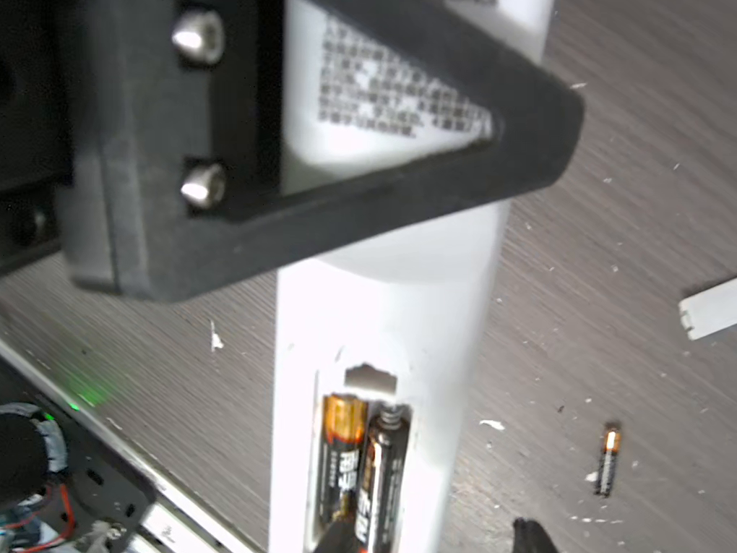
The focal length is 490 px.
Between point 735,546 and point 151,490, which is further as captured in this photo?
point 151,490

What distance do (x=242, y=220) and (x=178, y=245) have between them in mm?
11

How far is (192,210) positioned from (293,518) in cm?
8.5

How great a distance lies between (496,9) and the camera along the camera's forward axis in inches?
3.15

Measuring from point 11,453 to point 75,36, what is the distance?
383 mm

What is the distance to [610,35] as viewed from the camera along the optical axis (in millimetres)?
286

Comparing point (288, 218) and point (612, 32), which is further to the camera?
point (612, 32)

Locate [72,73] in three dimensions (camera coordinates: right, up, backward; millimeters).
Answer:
(-42, 28, -77)

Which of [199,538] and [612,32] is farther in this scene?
[199,538]

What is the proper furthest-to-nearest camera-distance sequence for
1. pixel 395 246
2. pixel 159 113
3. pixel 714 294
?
pixel 714 294 > pixel 395 246 > pixel 159 113

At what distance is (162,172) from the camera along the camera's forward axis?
80 mm

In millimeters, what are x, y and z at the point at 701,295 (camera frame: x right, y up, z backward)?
(209, -11, -278)

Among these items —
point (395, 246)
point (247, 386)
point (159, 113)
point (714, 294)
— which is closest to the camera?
point (159, 113)

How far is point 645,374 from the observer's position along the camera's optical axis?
298 millimetres

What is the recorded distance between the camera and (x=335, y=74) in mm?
90

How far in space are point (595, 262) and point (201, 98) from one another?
28.3cm

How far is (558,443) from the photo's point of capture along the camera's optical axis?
31.6cm

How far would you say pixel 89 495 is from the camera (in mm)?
396

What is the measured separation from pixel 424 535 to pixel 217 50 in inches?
4.48

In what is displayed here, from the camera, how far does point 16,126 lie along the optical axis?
0.238 feet

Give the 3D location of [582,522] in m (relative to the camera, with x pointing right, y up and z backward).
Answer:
(0.147, -0.157, -0.316)

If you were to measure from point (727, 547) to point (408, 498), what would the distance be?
306 mm

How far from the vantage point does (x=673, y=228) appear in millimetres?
286
